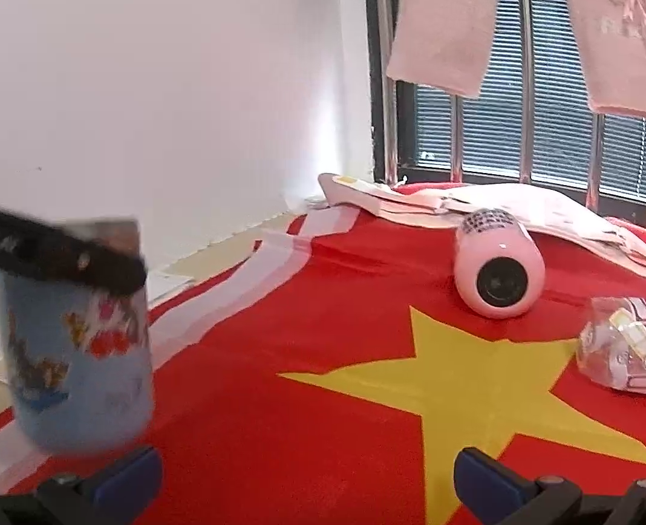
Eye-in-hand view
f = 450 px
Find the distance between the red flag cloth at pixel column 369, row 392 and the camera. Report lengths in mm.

274 mm.

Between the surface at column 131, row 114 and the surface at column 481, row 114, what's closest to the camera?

The surface at column 131, row 114.

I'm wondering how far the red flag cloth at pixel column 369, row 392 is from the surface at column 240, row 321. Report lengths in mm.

148 mm.

